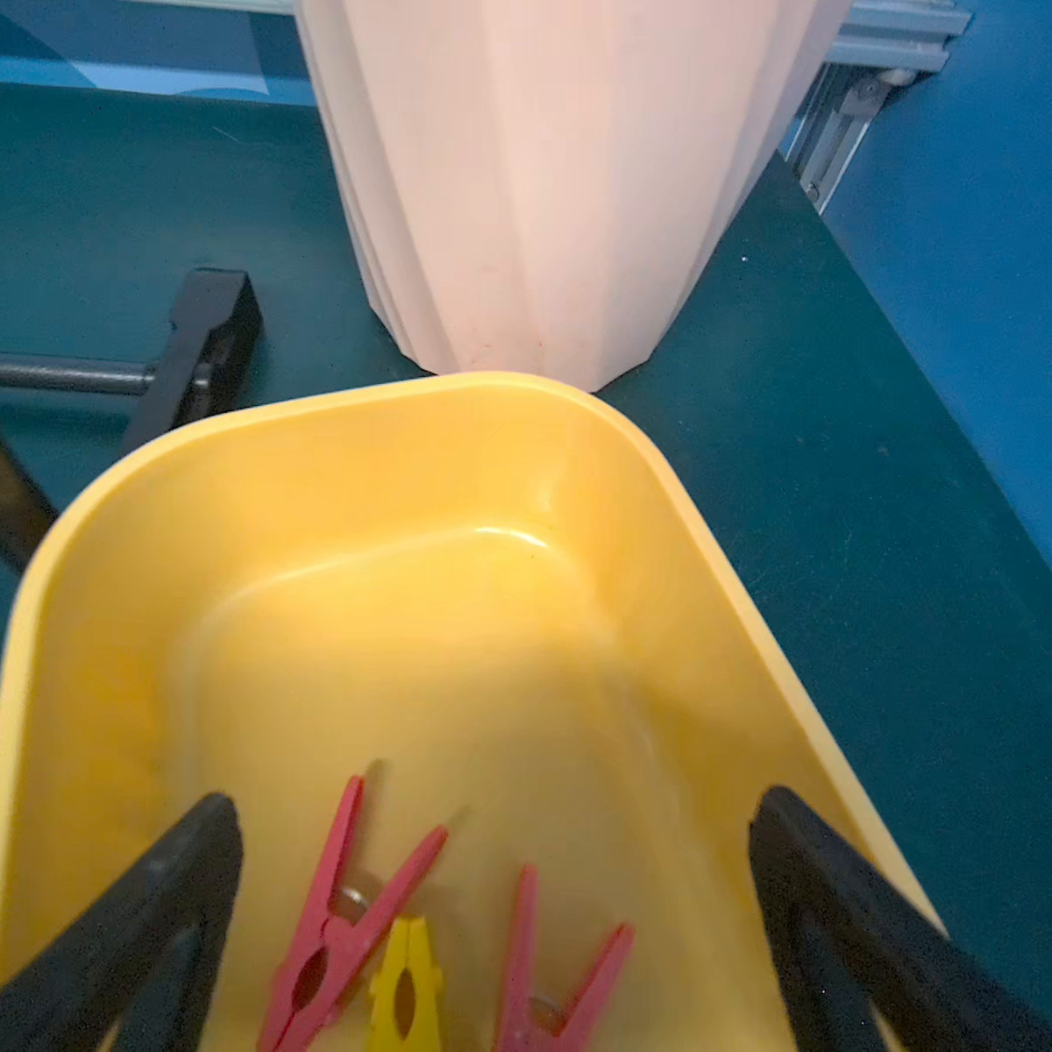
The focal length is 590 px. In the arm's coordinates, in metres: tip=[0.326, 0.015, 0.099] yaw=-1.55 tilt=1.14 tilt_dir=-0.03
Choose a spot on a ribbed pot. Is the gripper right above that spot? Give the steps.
Ribbed pot: pixel (550, 182)
Going straight down, the gripper lands at: (457, 897)
Offset right in the image: about 0.016 m
Offset up in the image: about 0.155 m
Image right, in the arm's axes = (cos(yaw), sin(yaw)) = (cos(-1.55), sin(-1.55)) = (0.021, -1.000)
Image up, in the arm's axes = (-sin(yaw), cos(yaw)) = (1.000, 0.021)
Move = offset right * image right + offset up * image up = 0.016 * (0.021, -1.000) + 0.155 * (1.000, 0.021) = (0.155, -0.013) m
Target = tip + move = (0.326, 0.015) + (0.155, -0.013) = (0.481, 0.002) m
Distance to move = sqrt(0.155^2 + (-0.013)^2) = 0.156 m
Lined up (within 0.02 m)? 0.156 >= 0.02, so no
